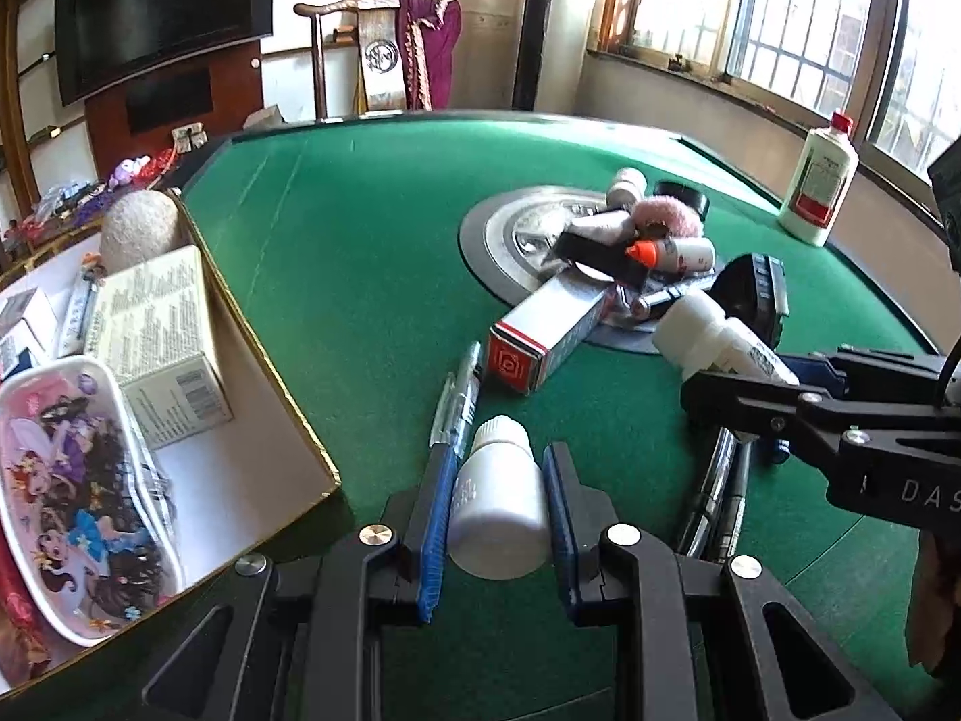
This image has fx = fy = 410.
How wide does the hand have to open to take the small white dropper bottle?
A: 2.3 centimeters
B: 3.6 centimeters
A
Next: the open cardboard box or the small white dropper bottle, which is closer to the camera?
A: the small white dropper bottle
B: the open cardboard box
A
What is the depth value of the green felt worktop?
A: 28.0 centimeters
B: 98.1 centimeters
C: 14.9 centimeters
D: 52.4 centimeters
A
